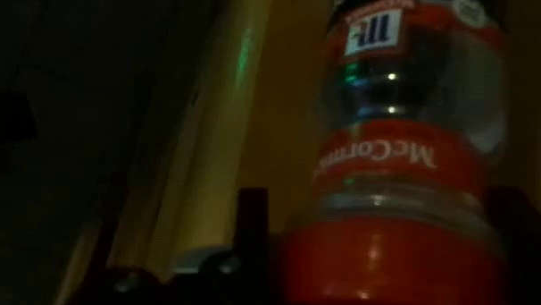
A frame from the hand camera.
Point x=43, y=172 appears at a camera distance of 102.6 cm.
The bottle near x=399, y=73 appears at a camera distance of 15.3 cm.
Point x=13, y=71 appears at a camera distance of 107.9 cm.
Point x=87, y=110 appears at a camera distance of 109.9 cm.
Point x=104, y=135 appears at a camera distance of 108.9 cm.
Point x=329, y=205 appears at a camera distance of 13.9 cm.
